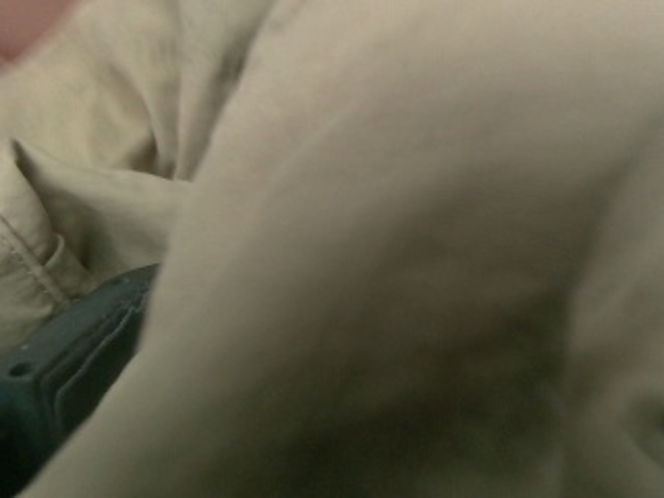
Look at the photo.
Report the depth value at the spot at pixel (635, 86). Answer: I'd say 13.2 cm.
is the camera less than 7 cm away from the spot at pixel (480, 291)
Answer yes or no. Answer: No.
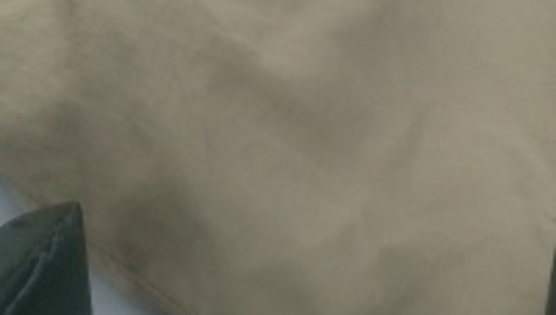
Report the depth value at the spot at pixel (26, 12). Answer: I'd say 12.8 cm.
is the camera less than 3.1 cm away from the spot at pixel (42, 252)
Answer yes or no. Answer: No.
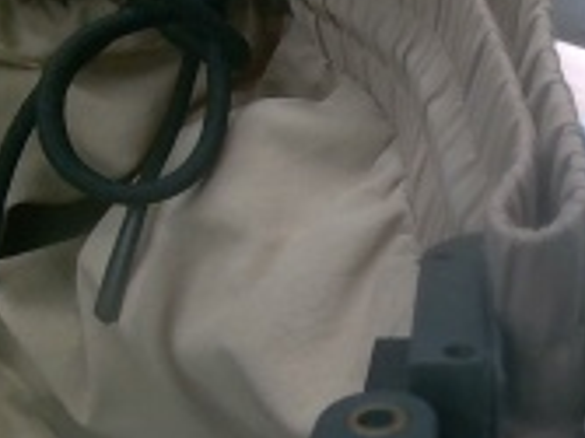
Report the depth value at the spot at pixel (446, 422). Answer: I'd say 7.5 cm.
is the camera less than 10 cm away from the spot at pixel (366, 289)
Answer yes or no. Answer: No.
